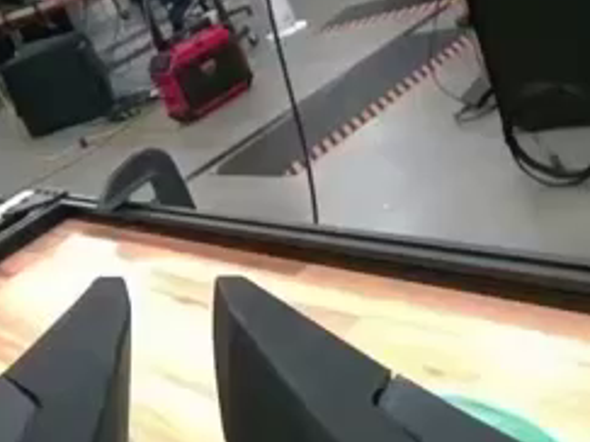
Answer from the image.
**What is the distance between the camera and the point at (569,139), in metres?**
About 2.465 metres.

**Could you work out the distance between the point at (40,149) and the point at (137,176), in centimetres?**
~374.6 centimetres

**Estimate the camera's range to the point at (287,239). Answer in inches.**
22.6 inches, roughly.

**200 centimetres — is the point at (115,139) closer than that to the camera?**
no

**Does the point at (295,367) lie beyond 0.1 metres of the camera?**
no

